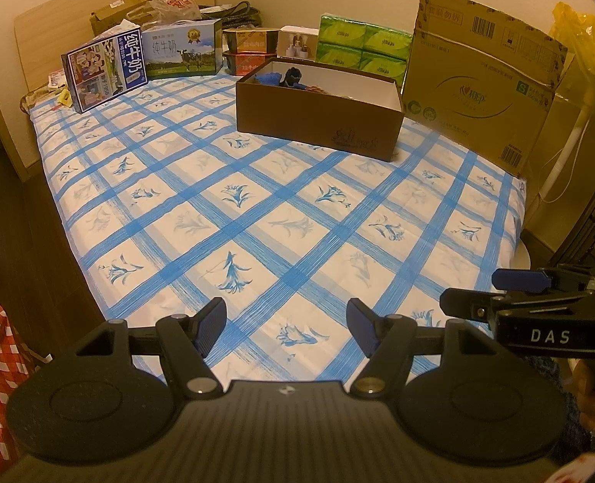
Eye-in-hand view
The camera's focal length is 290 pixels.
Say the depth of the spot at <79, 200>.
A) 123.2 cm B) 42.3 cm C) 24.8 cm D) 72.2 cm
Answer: B)
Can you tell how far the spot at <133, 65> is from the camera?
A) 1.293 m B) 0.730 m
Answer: B)
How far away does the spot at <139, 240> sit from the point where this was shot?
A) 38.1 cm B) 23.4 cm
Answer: A)
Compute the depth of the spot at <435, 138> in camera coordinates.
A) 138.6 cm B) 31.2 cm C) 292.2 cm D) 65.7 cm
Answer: D)
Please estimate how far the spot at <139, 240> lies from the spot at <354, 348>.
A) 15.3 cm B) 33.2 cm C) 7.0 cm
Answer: B)
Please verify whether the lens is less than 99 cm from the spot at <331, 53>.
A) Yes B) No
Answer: A)
